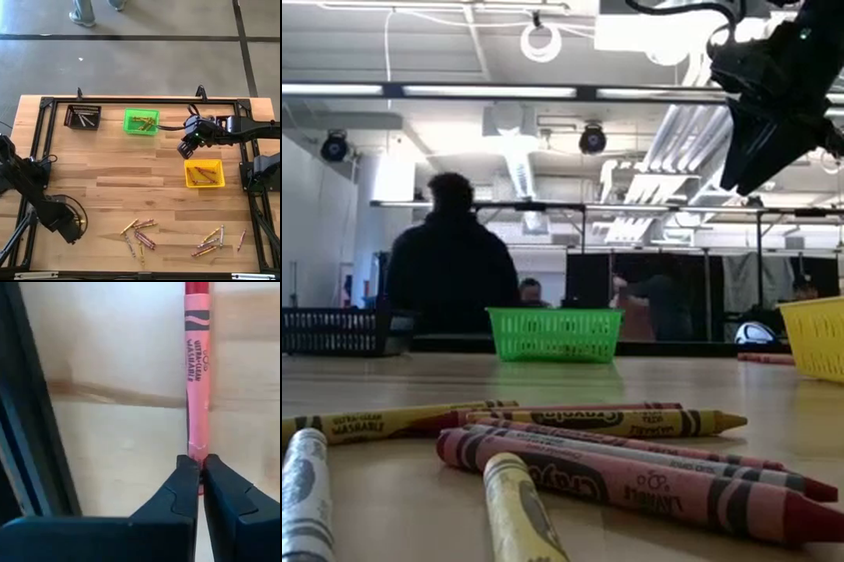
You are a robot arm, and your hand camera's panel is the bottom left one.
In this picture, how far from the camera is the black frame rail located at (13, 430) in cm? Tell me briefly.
Estimated at 12.3 cm.

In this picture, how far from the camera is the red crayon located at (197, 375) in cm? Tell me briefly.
Estimated at 9.0 cm.

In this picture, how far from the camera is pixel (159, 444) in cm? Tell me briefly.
Estimated at 12.1 cm.

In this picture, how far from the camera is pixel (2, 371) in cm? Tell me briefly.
Estimated at 11.1 cm.

